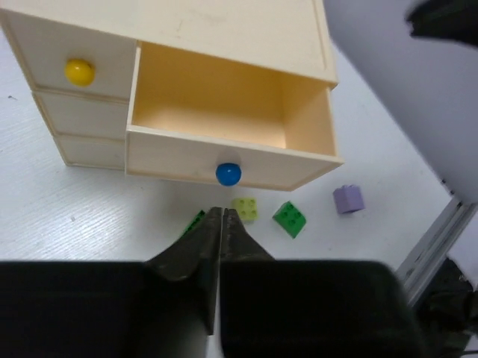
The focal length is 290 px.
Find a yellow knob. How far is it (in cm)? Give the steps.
Location: (80, 71)
Edges: (79, 59), (79, 86)
Apparent size = 86 - 59 = 27 px
True size ≈ 1.8 cm
Distance from the camera = focal length · true size / apparent size = 290 · 1.8 / 27 = 19.3 cm
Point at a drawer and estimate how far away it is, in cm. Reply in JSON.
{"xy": [224, 112], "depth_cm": 27.5}
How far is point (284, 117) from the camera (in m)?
0.29
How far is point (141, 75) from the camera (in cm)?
25.2
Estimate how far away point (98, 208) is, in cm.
36.7
